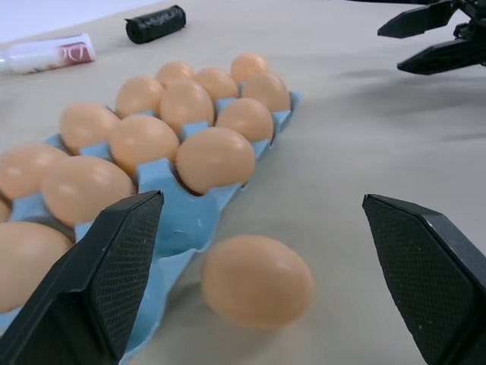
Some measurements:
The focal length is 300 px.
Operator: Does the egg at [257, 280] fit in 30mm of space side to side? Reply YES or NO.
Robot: NO
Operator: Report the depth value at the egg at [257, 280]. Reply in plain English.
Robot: The egg at [257, 280] lies at roughly 5in from the camera.
